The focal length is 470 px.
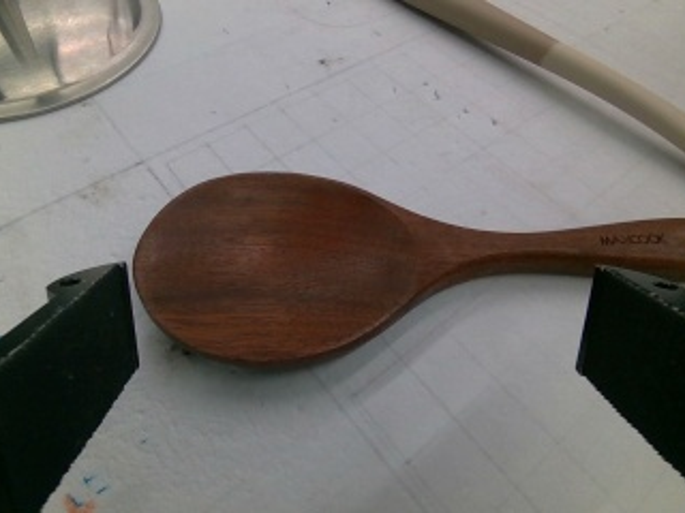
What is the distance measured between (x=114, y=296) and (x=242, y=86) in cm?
16.0

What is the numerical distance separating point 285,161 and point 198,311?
0.270 ft

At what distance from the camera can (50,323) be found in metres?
0.065

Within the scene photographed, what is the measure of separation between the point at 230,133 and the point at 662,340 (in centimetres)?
17.2

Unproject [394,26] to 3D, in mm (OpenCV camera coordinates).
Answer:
(29, -128, 260)

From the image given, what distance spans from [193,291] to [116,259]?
0.128 ft

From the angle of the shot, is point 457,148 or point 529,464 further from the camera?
point 457,148

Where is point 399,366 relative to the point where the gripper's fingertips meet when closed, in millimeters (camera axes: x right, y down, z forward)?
(16, 28, 36)

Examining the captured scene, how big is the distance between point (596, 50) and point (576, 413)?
213 millimetres

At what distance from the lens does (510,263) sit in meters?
0.165

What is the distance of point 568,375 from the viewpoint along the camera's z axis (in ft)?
0.510

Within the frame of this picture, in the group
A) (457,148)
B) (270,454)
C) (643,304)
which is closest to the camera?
(643,304)

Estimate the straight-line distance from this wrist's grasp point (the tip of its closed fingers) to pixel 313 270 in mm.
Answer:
41

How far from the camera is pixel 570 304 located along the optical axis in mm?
171

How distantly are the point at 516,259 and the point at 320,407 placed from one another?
0.084 metres

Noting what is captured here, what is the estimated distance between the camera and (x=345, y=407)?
14.1cm

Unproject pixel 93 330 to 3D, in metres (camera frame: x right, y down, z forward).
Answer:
(-0.043, 0.013, 0.076)

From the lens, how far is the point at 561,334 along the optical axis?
16.4 cm

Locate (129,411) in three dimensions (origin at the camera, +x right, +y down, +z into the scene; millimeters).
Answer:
(-62, 45, 132)

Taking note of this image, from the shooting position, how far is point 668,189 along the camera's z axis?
0.210 meters

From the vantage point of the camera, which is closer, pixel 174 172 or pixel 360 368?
pixel 360 368

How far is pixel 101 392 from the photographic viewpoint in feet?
0.258

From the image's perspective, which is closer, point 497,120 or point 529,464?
point 529,464

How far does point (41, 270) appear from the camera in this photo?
6.03 inches

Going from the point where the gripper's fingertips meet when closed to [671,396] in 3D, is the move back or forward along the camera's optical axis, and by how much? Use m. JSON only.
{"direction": "back", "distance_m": 0.038}

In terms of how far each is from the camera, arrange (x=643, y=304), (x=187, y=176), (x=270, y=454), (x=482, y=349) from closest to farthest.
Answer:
(x=643, y=304) → (x=270, y=454) → (x=482, y=349) → (x=187, y=176)

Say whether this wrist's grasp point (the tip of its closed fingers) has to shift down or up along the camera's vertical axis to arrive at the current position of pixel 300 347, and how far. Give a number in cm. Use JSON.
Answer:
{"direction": "down", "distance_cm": 1.9}
